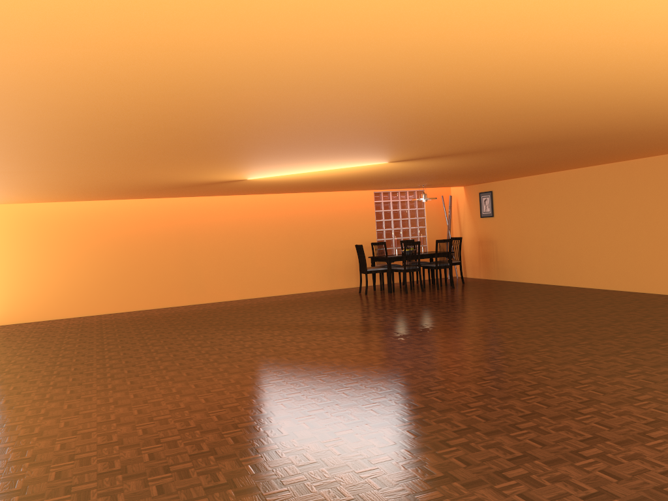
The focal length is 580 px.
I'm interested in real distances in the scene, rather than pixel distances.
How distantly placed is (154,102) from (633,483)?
261 centimetres

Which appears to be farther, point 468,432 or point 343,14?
point 468,432

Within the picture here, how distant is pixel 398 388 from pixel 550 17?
255 cm

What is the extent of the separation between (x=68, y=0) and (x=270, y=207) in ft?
27.4

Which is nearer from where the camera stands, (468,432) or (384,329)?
(468,432)

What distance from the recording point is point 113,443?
3.11 meters

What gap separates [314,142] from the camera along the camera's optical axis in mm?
4240

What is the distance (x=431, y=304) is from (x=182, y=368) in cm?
378

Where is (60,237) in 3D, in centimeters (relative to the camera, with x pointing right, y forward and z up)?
(-408, 864, 19)

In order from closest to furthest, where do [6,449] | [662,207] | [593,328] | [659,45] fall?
[659,45] < [6,449] < [593,328] < [662,207]

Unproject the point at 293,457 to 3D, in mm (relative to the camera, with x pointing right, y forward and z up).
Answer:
(-194, 2749, -984)

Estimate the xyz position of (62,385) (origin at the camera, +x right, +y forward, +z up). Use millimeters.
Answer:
(-2101, 4473, -1047)

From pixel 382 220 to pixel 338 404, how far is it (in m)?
7.38

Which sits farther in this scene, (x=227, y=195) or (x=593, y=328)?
(x=227, y=195)

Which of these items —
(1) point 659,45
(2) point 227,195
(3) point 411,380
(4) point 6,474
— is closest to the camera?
(1) point 659,45

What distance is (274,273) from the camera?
32.5 ft

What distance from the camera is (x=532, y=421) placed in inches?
119

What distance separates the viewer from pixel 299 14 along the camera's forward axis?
5.66 feet

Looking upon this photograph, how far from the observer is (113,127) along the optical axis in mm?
3221

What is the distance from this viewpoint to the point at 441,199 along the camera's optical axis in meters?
11.2

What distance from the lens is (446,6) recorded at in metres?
1.74

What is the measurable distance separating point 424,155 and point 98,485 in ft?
13.1

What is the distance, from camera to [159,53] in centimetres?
200
